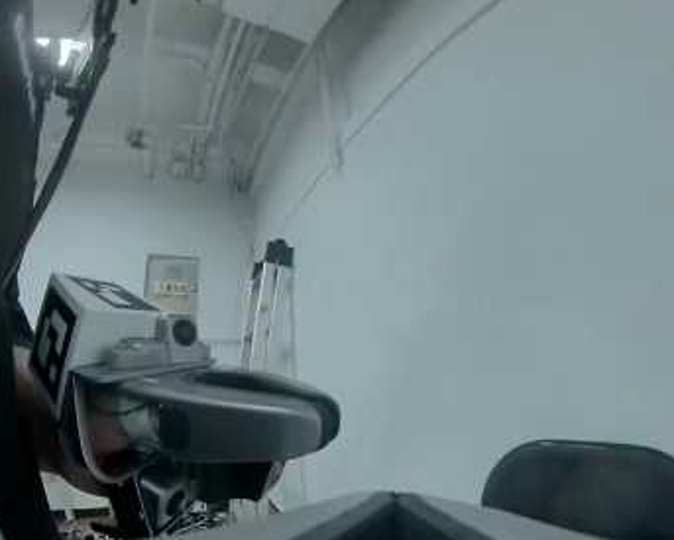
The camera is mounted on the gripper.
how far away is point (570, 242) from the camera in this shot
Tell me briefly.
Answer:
The estimated depth of point (570, 242) from the camera is 428 mm.
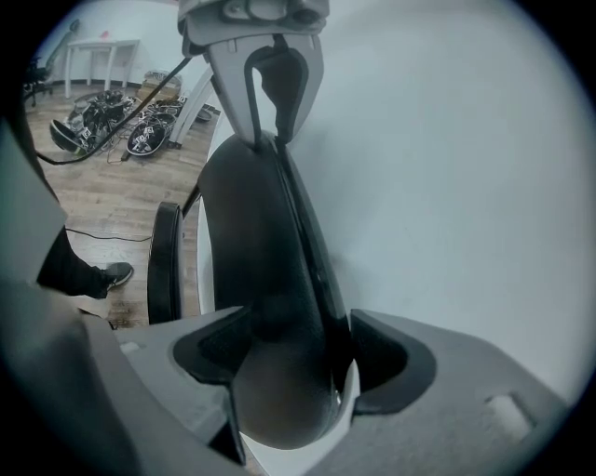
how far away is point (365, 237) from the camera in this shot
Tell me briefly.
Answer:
The estimated depth of point (365, 237) from the camera is 116 mm.
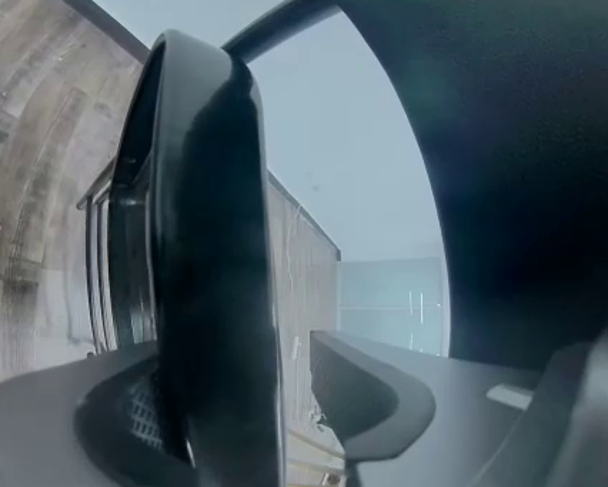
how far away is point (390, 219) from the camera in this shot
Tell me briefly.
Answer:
The estimated depth of point (390, 219) from the camera is 2593 mm.
